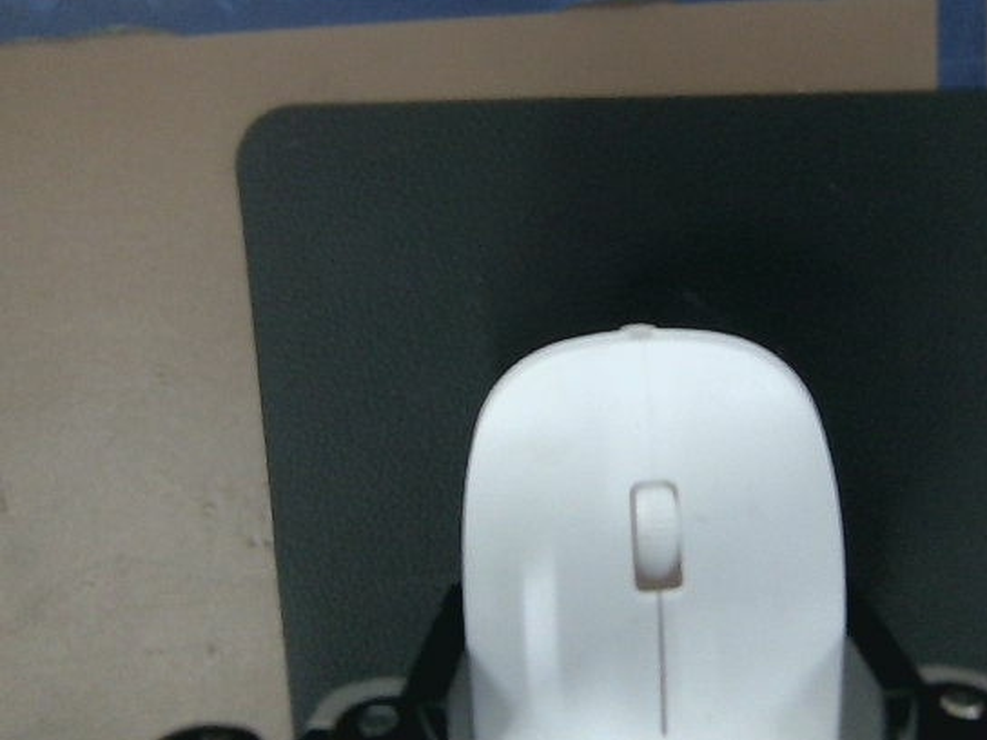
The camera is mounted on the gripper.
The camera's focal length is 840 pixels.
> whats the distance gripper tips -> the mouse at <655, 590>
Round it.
3 centimeters.
